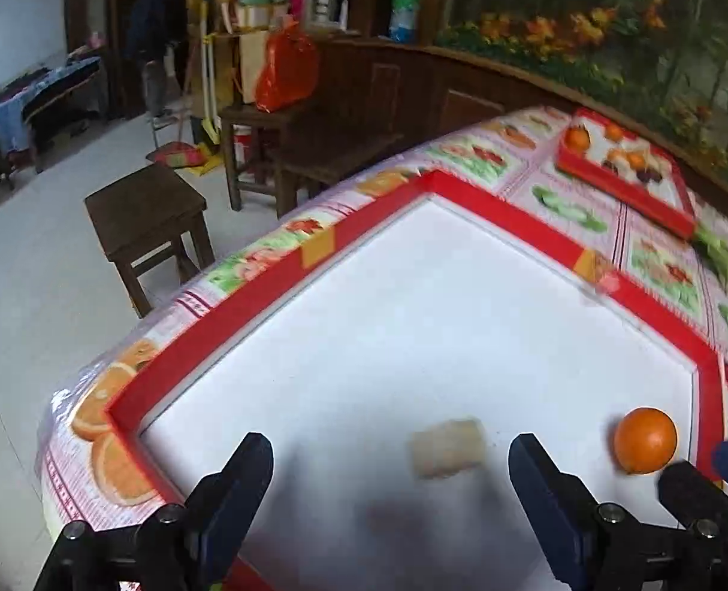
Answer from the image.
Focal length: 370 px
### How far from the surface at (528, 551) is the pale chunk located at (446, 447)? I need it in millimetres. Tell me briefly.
My estimate is 56 mm.

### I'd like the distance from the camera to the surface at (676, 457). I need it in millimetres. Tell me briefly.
I'd estimate 135 mm.

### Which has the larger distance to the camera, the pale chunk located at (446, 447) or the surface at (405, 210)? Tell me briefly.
The surface at (405, 210), it's more distant.

